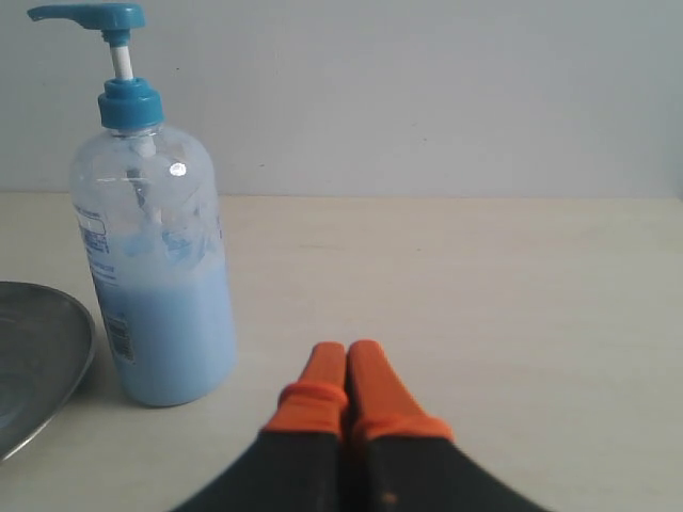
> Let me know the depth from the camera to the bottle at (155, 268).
Approx. 0.325 m
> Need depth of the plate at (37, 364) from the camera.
Approx. 0.417 m
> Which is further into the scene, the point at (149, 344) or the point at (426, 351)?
The point at (426, 351)
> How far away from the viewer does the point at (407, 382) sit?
Approx. 0.399 m
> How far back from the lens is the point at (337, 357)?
Approx. 0.107 m
